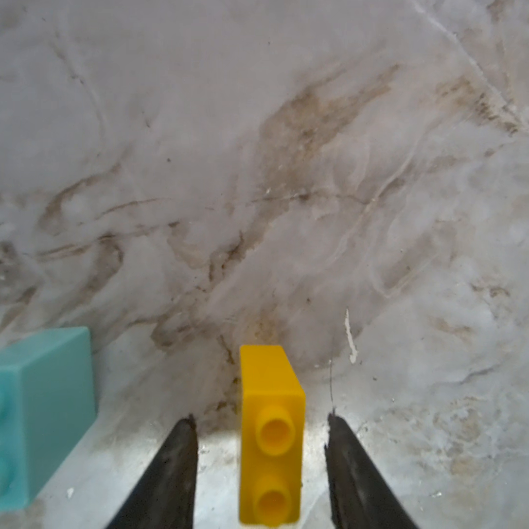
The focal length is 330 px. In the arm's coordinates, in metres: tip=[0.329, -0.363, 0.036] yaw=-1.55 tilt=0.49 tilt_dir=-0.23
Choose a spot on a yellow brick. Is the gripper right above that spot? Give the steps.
Yellow brick: at (270, 401)
Spot straight below the gripper: (263, 434)
Offset right in the image ≈ -0.001 m
Offset up in the image ≈ 0.016 m
Image right, in the arm's axes = (cos(yaw), sin(yaw)) = (cos(-1.55), sin(-1.55)) = (0.021, -1.000)
Image up, in the arm's axes = (-sin(yaw), cos(yaw)) = (1.000, 0.021)
Move = offset right · image right + offset up · image up = -0.001 · (0.021, -1.000) + 0.016 · (1.000, 0.021) = (0.016, 0.001) m
New position = tip + move = (0.329, -0.363) + (0.016, 0.001) = (0.345, -0.362) m
Length of the move = √(0.016² + 0.001²) = 0.016 m
Lined up (within 0.02 m)? 0.016 < 0.02, so yes
